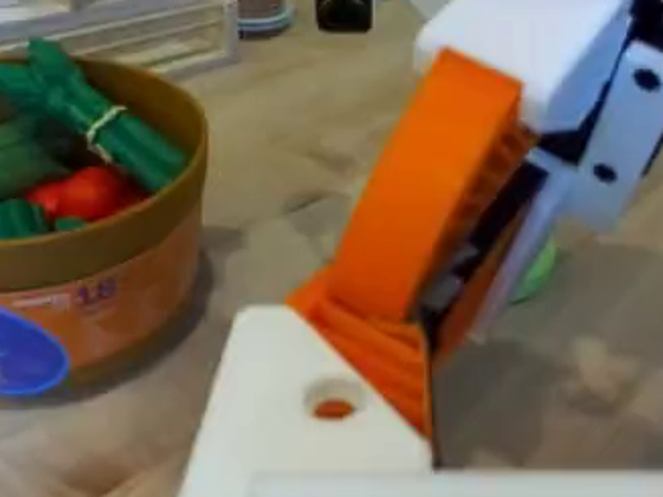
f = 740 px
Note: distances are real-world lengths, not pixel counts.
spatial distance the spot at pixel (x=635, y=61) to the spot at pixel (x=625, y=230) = 30.6 cm
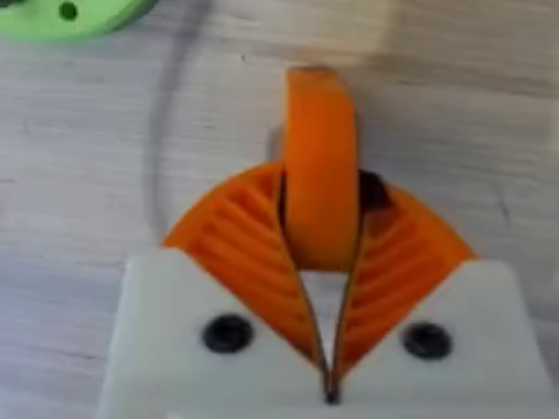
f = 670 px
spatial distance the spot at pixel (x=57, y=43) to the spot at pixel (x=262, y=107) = 7.9 cm
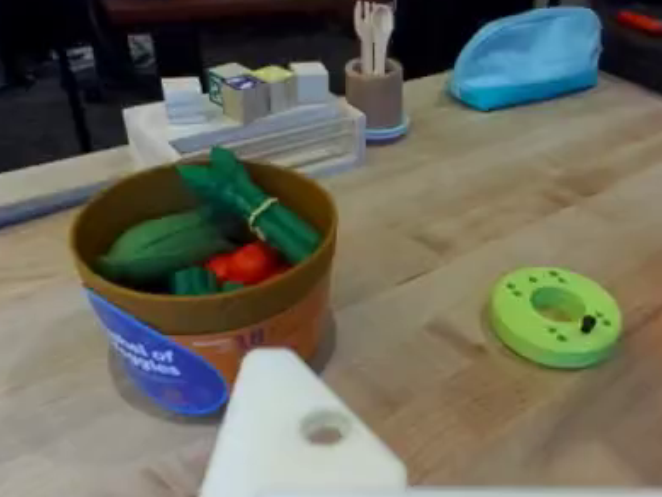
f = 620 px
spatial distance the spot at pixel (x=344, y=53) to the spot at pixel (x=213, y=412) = 333.9 cm
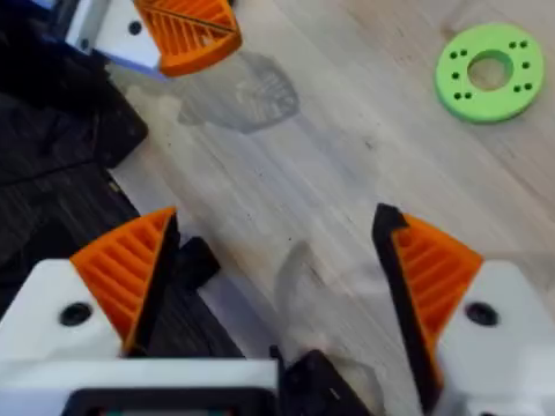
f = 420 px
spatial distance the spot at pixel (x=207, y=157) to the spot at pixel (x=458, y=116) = 25.6 cm
